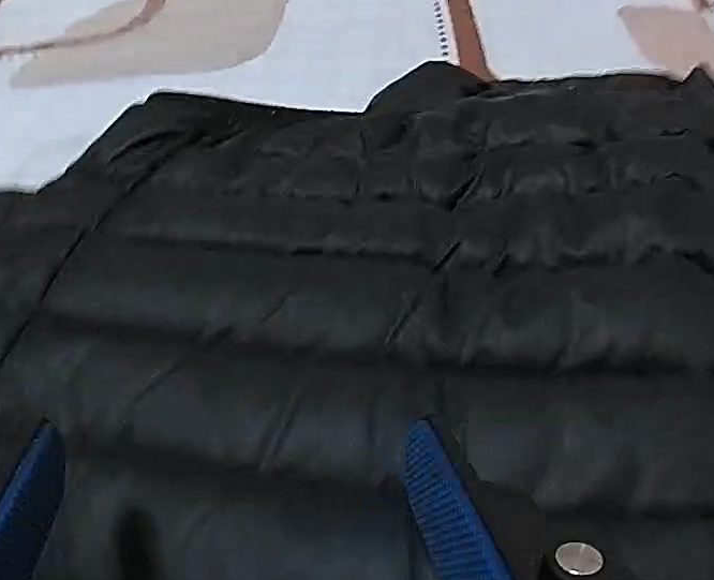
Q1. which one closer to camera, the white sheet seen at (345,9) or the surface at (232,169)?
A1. I'd say the surface at (232,169).

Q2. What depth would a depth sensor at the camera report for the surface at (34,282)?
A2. It's 19.3 cm away.

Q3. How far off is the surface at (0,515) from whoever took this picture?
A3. About 7.8 cm.

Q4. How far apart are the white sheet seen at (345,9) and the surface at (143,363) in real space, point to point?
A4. They're about 37.0 cm apart.

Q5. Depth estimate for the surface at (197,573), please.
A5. It's about 13.2 cm away.

